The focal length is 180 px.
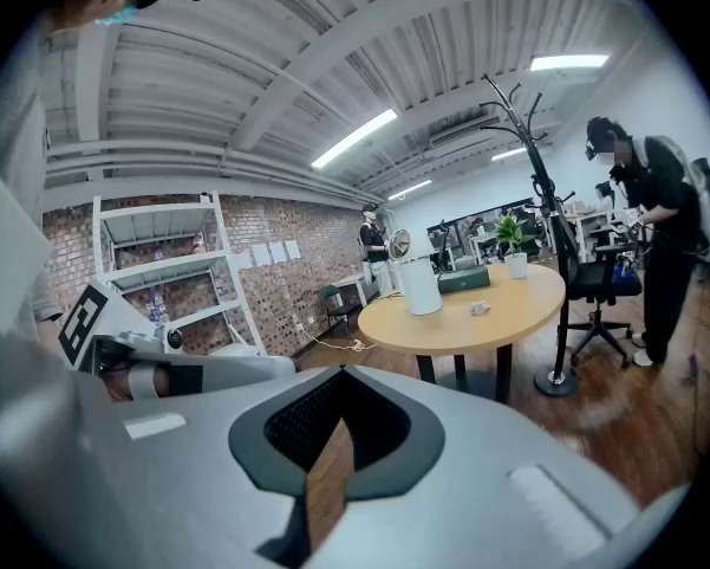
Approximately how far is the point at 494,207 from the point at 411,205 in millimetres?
2328

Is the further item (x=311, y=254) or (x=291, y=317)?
(x=311, y=254)

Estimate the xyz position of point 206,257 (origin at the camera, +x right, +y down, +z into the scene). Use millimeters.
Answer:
(-1132, -202, 1108)

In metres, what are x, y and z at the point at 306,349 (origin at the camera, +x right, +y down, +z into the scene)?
(-0.693, 0.942, 2.448)

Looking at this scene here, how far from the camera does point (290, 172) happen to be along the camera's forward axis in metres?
2.395

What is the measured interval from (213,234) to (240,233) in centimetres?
34.7

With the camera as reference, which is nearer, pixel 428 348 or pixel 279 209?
pixel 428 348

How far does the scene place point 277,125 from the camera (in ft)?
5.456

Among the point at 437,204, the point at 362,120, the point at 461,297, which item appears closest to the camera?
the point at 461,297

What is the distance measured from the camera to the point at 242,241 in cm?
196.6

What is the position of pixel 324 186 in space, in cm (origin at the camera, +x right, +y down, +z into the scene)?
(-55.2, -179.1, 297.9)

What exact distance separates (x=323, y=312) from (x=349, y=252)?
5.085ft

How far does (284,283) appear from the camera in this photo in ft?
7.833

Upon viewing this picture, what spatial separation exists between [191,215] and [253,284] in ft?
3.509

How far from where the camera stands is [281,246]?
2.452 metres

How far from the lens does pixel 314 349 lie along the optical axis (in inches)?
95.23

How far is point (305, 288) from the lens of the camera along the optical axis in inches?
106.06

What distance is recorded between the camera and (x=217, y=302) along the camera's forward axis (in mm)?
1599

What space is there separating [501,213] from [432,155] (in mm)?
2603

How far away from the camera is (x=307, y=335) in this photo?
2536 mm

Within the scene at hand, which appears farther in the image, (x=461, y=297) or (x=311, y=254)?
(x=311, y=254)

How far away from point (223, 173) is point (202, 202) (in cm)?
106.3

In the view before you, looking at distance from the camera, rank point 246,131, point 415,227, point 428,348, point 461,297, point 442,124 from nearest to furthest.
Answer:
point 428,348 → point 461,297 → point 415,227 → point 246,131 → point 442,124
